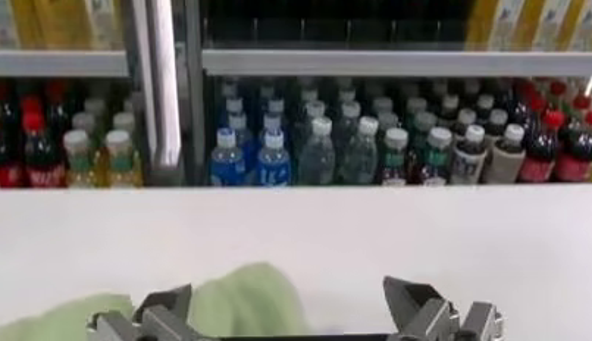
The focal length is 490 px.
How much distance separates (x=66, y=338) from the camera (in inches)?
8.41

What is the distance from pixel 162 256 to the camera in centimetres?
26.8

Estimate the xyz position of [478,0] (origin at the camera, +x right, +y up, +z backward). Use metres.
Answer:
(0.284, 0.264, -0.778)

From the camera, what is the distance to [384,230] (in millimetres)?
300

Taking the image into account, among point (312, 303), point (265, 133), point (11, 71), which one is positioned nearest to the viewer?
point (312, 303)

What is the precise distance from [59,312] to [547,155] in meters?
0.88

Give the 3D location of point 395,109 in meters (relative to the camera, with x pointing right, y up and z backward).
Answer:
(0.198, 0.121, -0.983)

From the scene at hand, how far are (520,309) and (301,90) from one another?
745 mm

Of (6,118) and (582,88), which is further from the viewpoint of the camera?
(582,88)

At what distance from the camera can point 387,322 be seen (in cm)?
24.0

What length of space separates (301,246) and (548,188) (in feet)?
0.62

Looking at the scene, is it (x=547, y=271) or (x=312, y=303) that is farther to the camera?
(x=547, y=271)

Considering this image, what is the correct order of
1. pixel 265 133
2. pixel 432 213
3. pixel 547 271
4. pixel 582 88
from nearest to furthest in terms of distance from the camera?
pixel 547 271 < pixel 432 213 < pixel 265 133 < pixel 582 88

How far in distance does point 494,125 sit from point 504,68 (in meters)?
0.15

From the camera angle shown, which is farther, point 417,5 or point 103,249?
point 417,5

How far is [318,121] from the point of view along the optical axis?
0.84 metres

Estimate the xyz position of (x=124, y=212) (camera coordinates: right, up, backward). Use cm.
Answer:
(-10.6, -2.6, -29.7)

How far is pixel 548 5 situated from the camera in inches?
30.44

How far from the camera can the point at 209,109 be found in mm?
945

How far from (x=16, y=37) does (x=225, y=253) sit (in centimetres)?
62.2

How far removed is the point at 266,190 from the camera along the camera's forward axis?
1.068ft

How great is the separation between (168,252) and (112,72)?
0.54 meters

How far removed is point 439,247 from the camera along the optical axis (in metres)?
0.29
